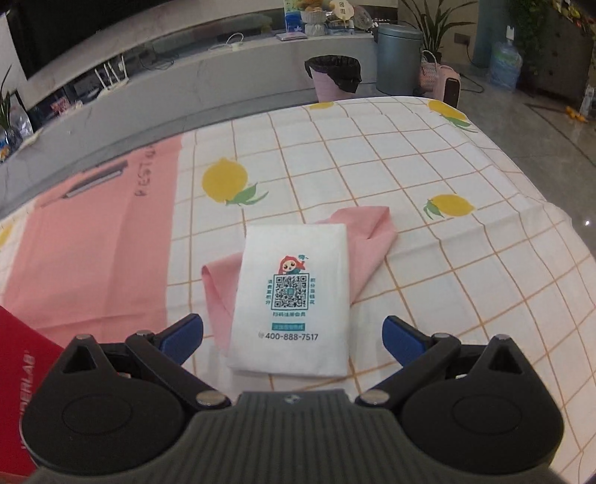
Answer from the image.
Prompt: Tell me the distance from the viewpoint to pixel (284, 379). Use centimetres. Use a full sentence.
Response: From where the picture was taken, pixel (284, 379) is about 15.3 centimetres away.

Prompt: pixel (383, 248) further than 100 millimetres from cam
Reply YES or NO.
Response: YES

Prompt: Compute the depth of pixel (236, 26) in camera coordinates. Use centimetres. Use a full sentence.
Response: From the lens, pixel (236, 26) is about 116.9 centimetres away.

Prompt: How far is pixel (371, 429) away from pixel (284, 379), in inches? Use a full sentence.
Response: Measured in 3D, the distance from pixel (371, 429) to pixel (284, 379) is 4.6 inches.

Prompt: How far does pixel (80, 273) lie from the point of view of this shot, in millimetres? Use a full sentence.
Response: Pixel (80, 273) has a depth from the camera of 214 millimetres.

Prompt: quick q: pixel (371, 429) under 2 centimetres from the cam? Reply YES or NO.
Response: NO

